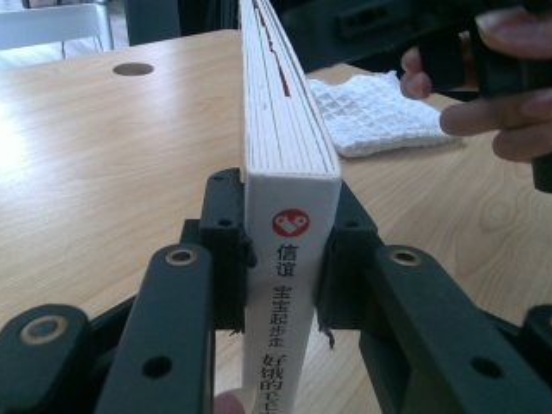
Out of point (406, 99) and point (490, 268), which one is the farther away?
point (406, 99)

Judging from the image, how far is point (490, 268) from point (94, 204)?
approximately 25.6 cm

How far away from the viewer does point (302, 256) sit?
approximately 8.3 cm

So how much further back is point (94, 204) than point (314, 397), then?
approximately 8.1 cm

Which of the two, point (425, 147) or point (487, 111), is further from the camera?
point (425, 147)

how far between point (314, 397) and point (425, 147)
approximately 26.5 cm

